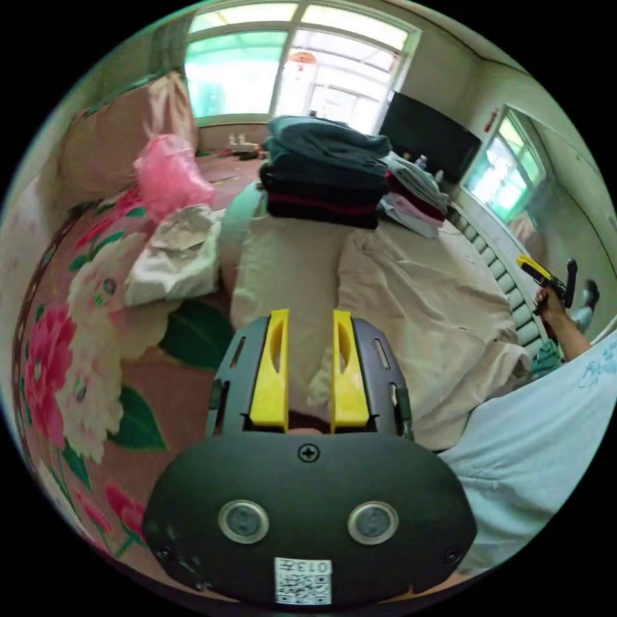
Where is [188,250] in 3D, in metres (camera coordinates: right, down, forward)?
(-0.346, -0.174, 0.425)

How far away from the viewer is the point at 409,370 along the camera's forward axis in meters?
0.298

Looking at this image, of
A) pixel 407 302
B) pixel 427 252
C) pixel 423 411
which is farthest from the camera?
pixel 427 252

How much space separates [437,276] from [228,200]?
2.792ft

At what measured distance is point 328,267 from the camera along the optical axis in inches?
16.04

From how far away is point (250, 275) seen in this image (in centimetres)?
35.4

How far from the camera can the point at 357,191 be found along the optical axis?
1.420ft

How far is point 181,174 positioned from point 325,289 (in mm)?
638

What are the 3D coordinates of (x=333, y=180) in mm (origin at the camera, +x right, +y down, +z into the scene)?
(58, -343, 396)

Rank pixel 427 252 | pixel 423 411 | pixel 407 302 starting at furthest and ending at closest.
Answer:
pixel 427 252
pixel 407 302
pixel 423 411

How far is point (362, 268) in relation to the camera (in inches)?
16.05

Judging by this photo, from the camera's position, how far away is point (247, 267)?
36.3 cm

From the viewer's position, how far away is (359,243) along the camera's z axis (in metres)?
0.473

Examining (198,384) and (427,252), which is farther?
(427,252)

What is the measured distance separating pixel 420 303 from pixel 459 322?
15.8 centimetres

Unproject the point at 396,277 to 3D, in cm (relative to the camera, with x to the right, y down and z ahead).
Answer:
(20.9, -8.4, 41.0)

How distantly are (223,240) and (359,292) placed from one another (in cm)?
34.5

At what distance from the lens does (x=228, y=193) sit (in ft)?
2.195

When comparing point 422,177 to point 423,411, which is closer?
point 423,411

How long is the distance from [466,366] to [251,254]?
1.927ft

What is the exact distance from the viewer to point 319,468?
0.136ft

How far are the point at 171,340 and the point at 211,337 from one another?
10.4 cm
